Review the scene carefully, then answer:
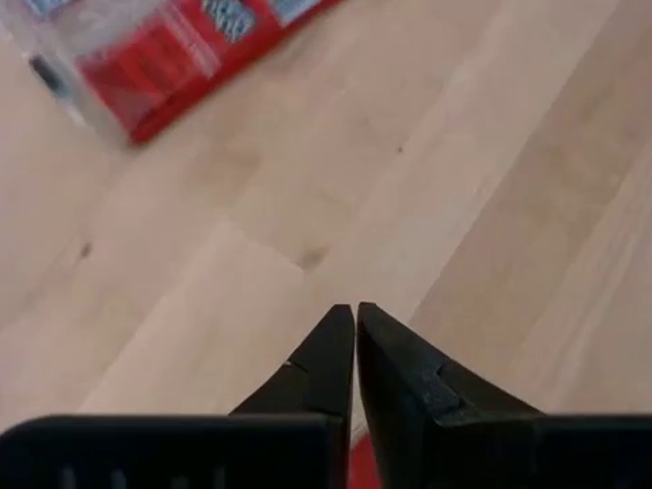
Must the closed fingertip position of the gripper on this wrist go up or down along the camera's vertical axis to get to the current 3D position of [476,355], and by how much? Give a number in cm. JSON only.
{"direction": "down", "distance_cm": 2.8}

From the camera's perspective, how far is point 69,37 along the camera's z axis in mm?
189

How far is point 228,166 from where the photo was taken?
196mm

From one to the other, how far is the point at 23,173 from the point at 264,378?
139 mm

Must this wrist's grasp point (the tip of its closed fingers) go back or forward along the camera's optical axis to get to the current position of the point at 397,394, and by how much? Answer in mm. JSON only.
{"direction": "back", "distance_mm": 41}

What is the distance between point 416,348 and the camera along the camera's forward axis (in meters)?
0.077

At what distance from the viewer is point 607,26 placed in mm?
220

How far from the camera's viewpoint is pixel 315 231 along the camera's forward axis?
195 millimetres

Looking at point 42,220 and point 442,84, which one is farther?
point 442,84

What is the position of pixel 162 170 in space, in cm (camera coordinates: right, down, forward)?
(-7.3, -3.3, 19.4)

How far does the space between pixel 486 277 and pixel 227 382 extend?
122 mm

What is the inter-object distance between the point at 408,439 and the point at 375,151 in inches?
6.13

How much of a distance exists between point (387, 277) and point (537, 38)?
0.140m

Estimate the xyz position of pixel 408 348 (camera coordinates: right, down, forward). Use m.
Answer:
(0.014, 0.018, 0.077)

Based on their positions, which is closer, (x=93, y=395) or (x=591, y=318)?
(x=93, y=395)

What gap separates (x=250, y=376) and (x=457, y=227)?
112 millimetres

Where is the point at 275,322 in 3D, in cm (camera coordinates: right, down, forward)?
(-2.2, 3.3, 18.8)

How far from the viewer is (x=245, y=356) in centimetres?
18.5

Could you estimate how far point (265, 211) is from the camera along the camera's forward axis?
0.638 feet

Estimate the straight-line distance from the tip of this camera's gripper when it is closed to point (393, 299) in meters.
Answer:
0.086

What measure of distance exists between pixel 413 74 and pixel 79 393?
204mm

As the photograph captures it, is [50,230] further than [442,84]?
No

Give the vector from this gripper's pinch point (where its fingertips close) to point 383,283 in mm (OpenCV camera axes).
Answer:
(18, -3, 84)

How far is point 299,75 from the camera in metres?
0.205

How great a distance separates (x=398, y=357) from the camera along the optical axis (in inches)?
2.88
